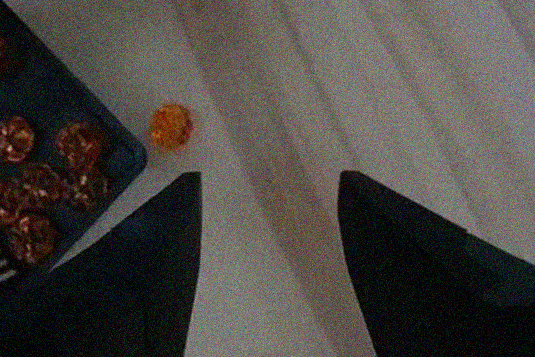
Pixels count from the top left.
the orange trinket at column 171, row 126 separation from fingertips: 0.132 meters
